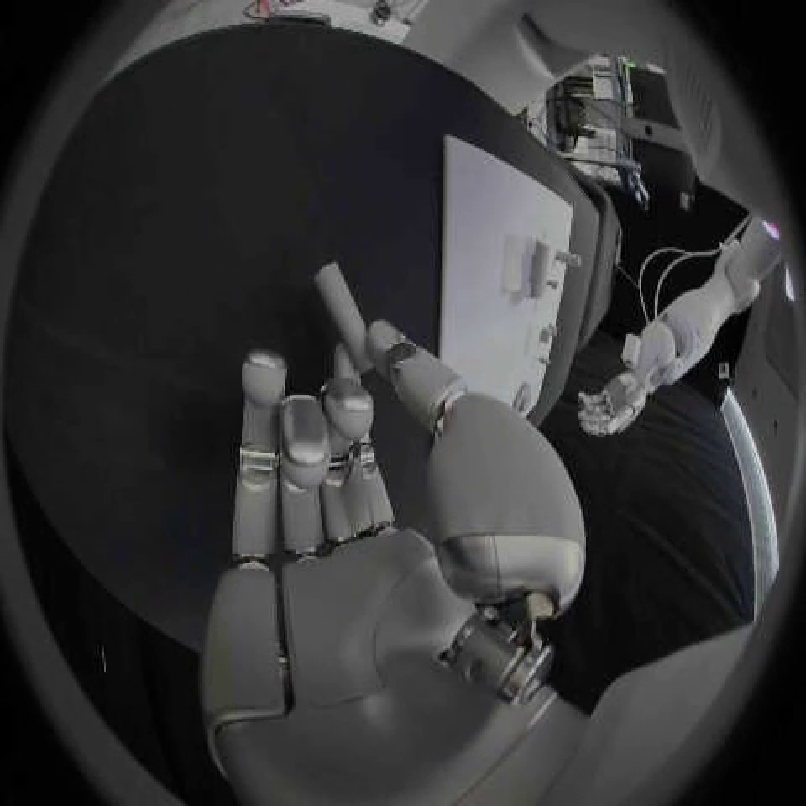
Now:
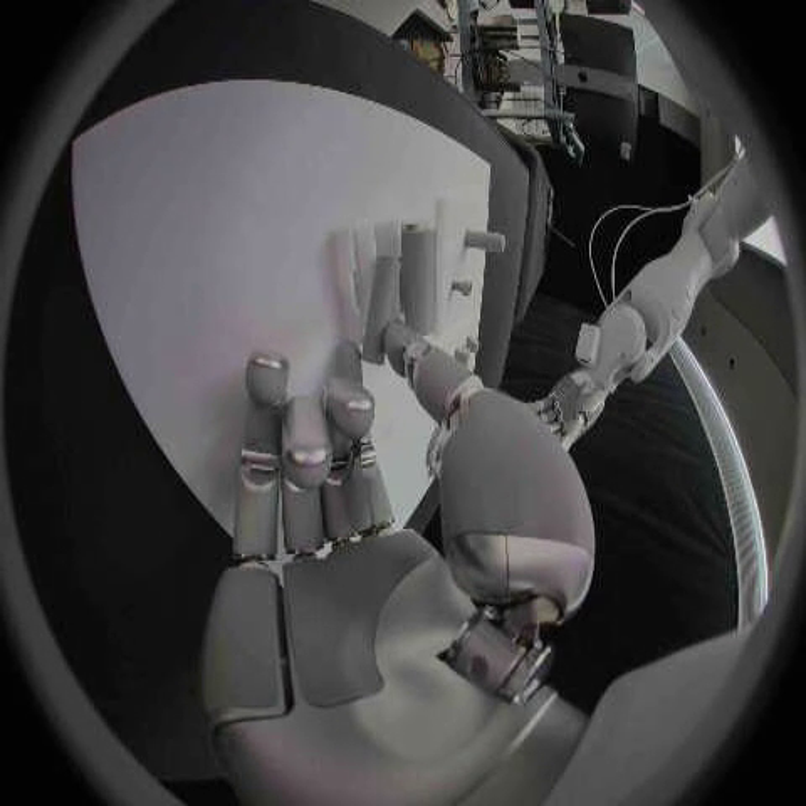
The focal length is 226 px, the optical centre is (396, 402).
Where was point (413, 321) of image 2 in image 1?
[536, 285]
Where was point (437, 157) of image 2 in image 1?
[547, 203]
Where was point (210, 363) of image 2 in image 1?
[472, 257]
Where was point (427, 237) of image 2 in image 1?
[547, 245]
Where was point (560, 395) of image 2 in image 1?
[610, 392]
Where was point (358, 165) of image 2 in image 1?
[521, 202]
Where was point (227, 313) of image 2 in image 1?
[481, 242]
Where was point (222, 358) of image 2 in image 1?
[476, 258]
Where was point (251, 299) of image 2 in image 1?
[488, 242]
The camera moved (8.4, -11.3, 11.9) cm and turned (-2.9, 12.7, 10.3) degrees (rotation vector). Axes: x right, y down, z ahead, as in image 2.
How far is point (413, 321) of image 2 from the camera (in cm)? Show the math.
Match in image 1: (536, 285)
Lens distortion: too large to triangulate
Depth ≈ 14.5 cm
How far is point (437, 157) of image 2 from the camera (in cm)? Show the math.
Match in image 1: (547, 203)
Lens distortion: too large to triangulate
Depth ≈ 14.1 cm
